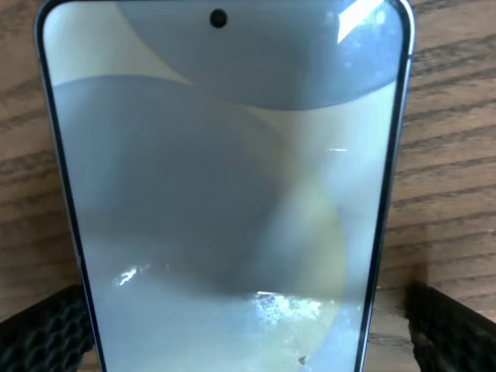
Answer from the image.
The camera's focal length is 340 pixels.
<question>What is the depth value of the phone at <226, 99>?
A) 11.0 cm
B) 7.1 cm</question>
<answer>B</answer>
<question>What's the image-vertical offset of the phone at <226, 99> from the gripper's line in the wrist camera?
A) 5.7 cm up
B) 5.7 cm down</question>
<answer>A</answer>
